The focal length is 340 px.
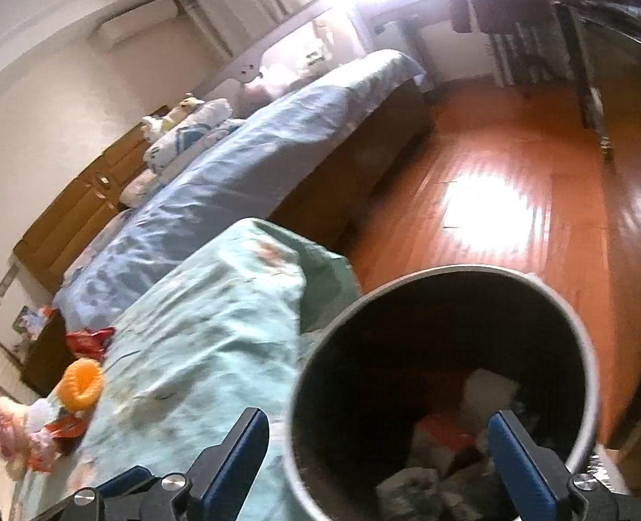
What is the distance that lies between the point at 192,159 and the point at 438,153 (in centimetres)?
130.2

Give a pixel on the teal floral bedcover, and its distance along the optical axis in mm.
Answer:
[211,339], 280 mm

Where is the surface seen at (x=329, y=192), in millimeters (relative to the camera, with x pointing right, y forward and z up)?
(28, 1160, 231)

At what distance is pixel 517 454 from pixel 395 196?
51.46 inches

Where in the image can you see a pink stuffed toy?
(5,422)

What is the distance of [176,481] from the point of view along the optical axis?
2.76 inches

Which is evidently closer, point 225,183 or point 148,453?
point 148,453

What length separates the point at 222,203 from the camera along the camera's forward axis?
32.68 inches

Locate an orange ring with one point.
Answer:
(82, 384)

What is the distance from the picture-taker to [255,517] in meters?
0.15

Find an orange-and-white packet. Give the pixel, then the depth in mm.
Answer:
[440,435], 253 mm

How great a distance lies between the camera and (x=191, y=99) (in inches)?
72.24

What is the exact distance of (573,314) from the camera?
154mm

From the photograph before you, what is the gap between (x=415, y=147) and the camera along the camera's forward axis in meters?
1.62

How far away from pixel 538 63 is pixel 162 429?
2.42 metres

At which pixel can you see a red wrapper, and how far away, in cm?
(90, 341), 43.8 cm

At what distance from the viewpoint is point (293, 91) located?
201.8cm

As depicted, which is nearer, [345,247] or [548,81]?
[345,247]

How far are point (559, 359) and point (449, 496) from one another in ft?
0.49

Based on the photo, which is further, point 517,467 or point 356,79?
point 356,79

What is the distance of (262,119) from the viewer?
1.05m

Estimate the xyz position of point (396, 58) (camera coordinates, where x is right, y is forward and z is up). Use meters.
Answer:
(0.315, 1.436, 0.994)
